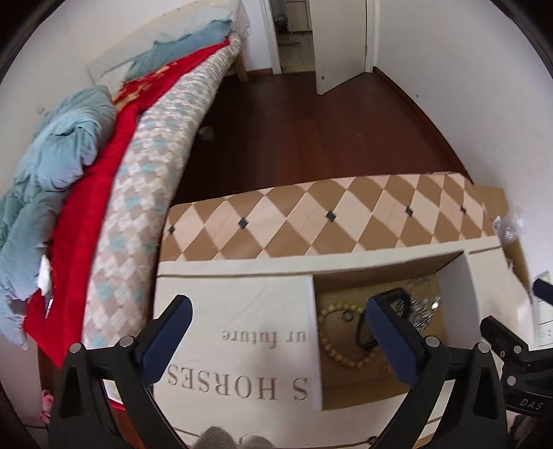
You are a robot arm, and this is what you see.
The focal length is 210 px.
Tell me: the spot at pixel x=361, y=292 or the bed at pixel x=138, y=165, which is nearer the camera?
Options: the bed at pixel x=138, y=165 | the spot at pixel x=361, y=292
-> the spot at pixel x=361, y=292
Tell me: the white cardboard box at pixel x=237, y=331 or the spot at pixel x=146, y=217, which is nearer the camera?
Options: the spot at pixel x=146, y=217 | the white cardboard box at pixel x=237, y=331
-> the white cardboard box at pixel x=237, y=331
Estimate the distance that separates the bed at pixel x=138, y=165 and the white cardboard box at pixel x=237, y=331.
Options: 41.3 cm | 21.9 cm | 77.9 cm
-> 41.3 cm
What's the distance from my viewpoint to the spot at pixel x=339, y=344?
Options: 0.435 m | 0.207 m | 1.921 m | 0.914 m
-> 0.207 m
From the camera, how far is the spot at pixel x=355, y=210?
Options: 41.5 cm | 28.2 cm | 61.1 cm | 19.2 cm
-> 28.2 cm
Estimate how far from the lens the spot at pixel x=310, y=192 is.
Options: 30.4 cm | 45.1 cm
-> 30.4 cm
